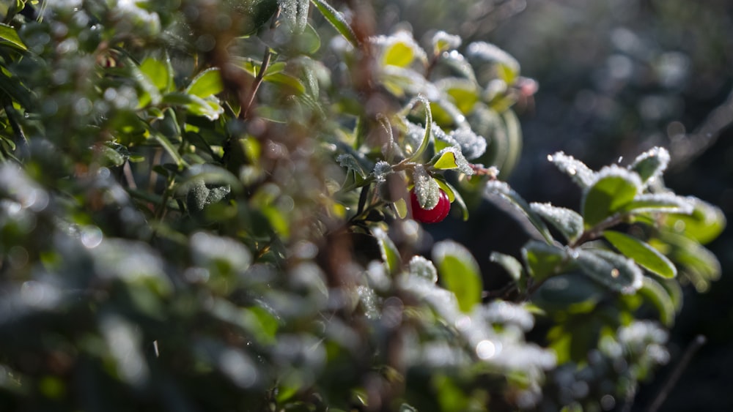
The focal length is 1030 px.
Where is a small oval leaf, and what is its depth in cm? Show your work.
Location: (459, 273)
Opposite edges: (443, 241), (474, 305)
Size in pixels = √((474 - 443)² + (305 - 241)²) = 71 px
Physical size ≈ 1.3 cm
Distance from the camera = focal length × physical size / size in pixels = 1030 × 1.3 / 71 = 18.9 cm
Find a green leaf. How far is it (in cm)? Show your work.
Location: (641, 254)
Opposite edges: (604, 231), (676, 274)
Size in pixels = √((676 - 604)² + (274 - 231)²) = 84 px
Physical size ≈ 1.9 cm
Distance from the camera = focal length × physical size / size in pixels = 1030 × 1.9 / 84 = 23.3 cm
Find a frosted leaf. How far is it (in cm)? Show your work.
Location: (660, 203)
Opposite edges: (624, 206), (693, 204)
Size in pixels = √((693 - 624)² + (206 - 204)²) = 69 px
Physical size ≈ 1.5 cm
Distance from the camera = focal length × physical size / size in pixels = 1030 × 1.5 / 69 = 22.4 cm
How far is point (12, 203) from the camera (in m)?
0.163
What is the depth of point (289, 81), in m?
0.216
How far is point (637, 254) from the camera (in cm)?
22.9
